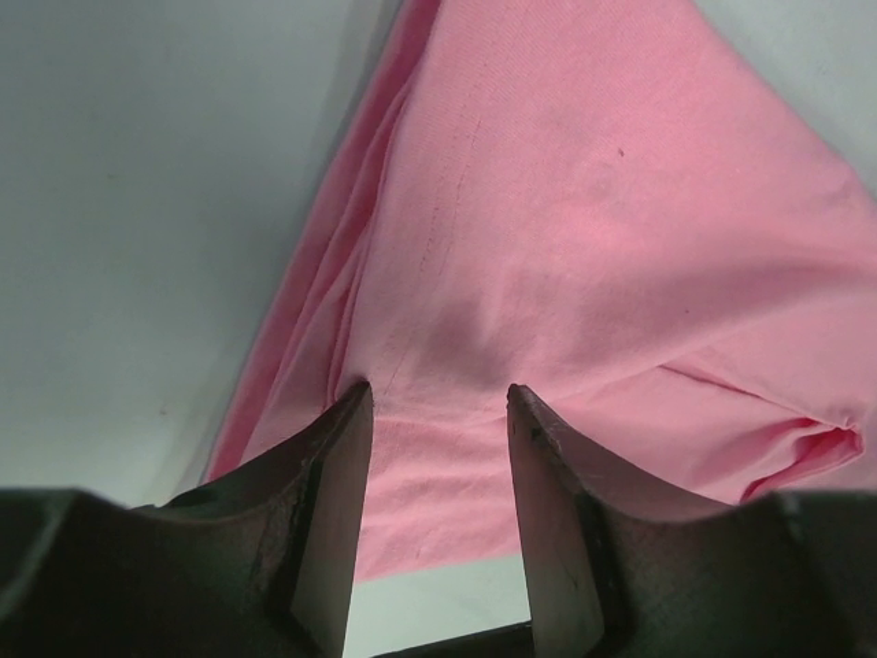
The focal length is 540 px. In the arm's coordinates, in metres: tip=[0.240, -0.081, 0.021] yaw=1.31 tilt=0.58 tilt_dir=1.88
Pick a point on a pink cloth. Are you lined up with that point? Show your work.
Pink cloth: pixel (573, 206)
Going straight down, the gripper lands at: (422, 379)
Gap right in the image ~ 0.054 m
Gap up in the image ~ 0.041 m
Image right, in the arm's axes = (cos(yaw), sin(yaw)) = (cos(1.31), sin(1.31)) = (0.258, 0.966)
Image up, in the arm's axes = (-sin(yaw), cos(yaw)) = (-0.966, 0.258)
Move = gap right * image right + gap up * image up = 0.054 * (0.258, 0.966) + 0.041 * (-0.966, 0.258) = (-0.026, 0.063) m
New position = tip + move = (0.240, -0.081) + (-0.026, 0.063) = (0.214, -0.018) m
Distance to move = sqrt((-0.026)**2 + 0.063**2) = 0.068 m
Lined up (within 0.02 m)? 0.068 >= 0.02, so no
